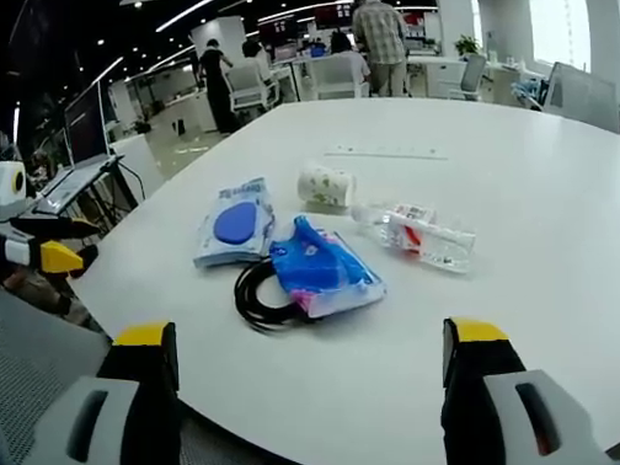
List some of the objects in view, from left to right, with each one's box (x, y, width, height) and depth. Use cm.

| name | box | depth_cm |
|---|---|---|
| blue white wipes pack | [193, 177, 81, 91] | 41.7 |
| gray mesh chair | [225, 60, 48, 52] | 276.5 |
| black coiled cable | [234, 258, 78, 73] | 27.0 |
| blue white wipes pack | [269, 215, 117, 104] | 27.5 |
| gray mesh chair | [309, 55, 60, 45] | 236.7 |
| clear plastic bottle | [351, 203, 125, 70] | 28.6 |
| gray mesh chair | [440, 54, 47, 48] | 185.1 |
| green potted plant | [454, 34, 26, 23] | 230.6 |

